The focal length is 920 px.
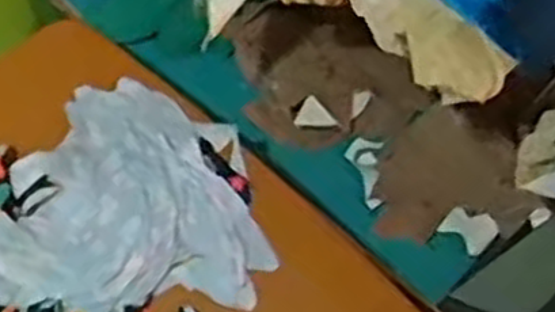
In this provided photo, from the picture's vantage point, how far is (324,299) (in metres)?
0.669

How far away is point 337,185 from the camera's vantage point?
2.632 ft

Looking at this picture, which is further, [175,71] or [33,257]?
[175,71]

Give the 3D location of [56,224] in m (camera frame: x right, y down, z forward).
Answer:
(-0.160, 0.050, 0.657)

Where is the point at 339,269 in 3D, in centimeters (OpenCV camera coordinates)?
(4.5, 8.3, 67.3)

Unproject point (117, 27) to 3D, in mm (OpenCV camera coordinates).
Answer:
(-154, -123, 880)

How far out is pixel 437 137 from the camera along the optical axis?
808 mm

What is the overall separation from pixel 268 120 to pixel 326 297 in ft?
0.684

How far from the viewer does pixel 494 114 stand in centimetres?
79.5

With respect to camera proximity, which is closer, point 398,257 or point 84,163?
point 84,163

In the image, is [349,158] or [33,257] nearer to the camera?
[33,257]

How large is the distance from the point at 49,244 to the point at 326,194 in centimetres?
25.8

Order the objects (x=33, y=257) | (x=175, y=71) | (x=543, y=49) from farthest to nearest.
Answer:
(x=175, y=71), (x=543, y=49), (x=33, y=257)

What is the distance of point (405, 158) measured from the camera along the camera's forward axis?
2.652 feet

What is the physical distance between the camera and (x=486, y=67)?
557mm

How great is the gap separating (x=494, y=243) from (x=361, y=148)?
139 millimetres

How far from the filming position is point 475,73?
0.557m

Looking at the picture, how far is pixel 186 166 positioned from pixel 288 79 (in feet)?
0.596

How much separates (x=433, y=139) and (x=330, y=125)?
90 millimetres

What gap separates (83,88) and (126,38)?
0.550ft

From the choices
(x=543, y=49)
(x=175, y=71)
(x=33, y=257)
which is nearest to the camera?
(x=33, y=257)

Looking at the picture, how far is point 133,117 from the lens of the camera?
70.6cm

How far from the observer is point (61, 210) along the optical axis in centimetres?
66.1
